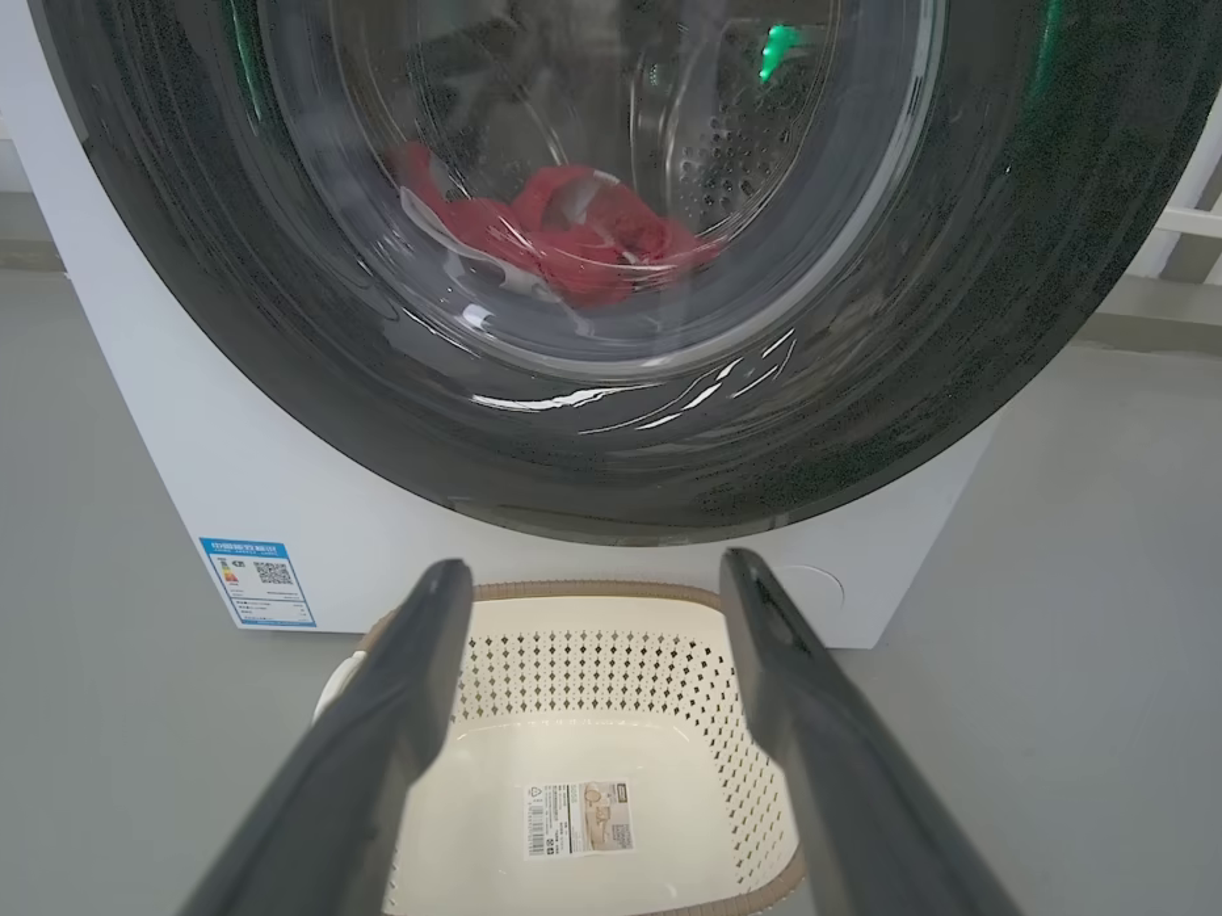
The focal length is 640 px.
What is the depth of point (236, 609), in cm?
52.4
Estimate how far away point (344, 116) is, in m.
0.345
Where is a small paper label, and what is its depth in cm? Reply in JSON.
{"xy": [578, 815], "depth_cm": 45.8}
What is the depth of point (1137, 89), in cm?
25.5
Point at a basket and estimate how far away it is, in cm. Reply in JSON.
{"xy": [600, 743], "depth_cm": 50.2}
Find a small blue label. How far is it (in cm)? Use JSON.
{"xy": [251, 566], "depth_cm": 48.9}
